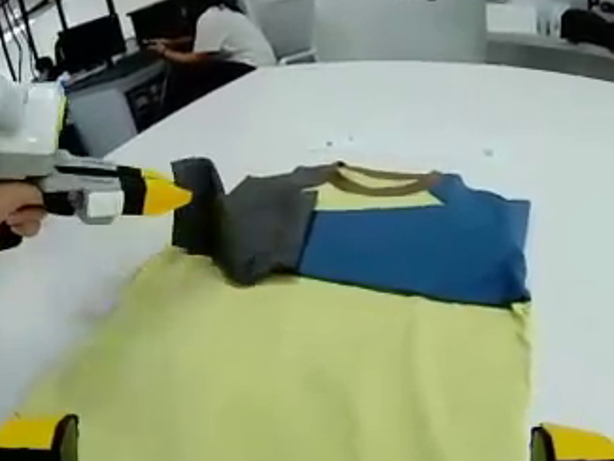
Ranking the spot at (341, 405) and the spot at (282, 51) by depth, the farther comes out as the spot at (282, 51).
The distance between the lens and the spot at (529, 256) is 31.9 cm.
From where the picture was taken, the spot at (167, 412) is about 24.5 cm away.
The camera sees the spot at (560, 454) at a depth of 7.5 cm.
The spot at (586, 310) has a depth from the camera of 25.5 cm.
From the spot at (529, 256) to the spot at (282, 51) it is 220.3 cm.
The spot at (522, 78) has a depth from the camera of 79.1 cm.
